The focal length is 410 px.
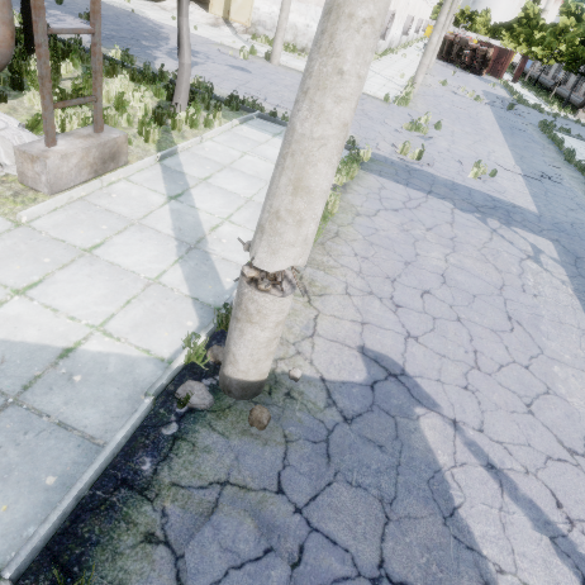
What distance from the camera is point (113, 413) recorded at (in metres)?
3.88

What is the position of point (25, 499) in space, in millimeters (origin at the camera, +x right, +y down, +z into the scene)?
(-1965, 1509, 3234)

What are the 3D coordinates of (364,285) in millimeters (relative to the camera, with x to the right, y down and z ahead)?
(1136, -139, 6350)

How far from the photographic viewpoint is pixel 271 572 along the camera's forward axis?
319 cm

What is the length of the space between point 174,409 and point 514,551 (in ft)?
11.0

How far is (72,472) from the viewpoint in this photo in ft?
11.3

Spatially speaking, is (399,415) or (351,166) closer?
(399,415)

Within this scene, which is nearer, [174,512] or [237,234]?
[174,512]

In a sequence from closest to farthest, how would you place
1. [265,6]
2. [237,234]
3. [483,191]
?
1. [237,234]
2. [483,191]
3. [265,6]

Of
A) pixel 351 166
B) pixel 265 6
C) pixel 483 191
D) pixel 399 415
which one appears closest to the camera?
pixel 399 415

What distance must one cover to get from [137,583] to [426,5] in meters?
75.3

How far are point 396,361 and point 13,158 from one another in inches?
266

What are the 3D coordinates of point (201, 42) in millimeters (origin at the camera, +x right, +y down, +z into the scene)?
(-4252, -11846, 18278)

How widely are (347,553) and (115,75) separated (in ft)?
40.7

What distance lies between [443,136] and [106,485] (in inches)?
643

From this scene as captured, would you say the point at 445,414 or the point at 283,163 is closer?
the point at 283,163

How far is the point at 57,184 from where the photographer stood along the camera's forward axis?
20.3 ft

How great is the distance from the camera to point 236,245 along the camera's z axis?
6358mm

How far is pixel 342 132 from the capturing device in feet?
9.32

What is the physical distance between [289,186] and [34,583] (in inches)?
124

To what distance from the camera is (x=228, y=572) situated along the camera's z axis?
123 inches

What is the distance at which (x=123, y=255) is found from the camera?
18.2 feet

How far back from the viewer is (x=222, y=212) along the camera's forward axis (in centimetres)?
702
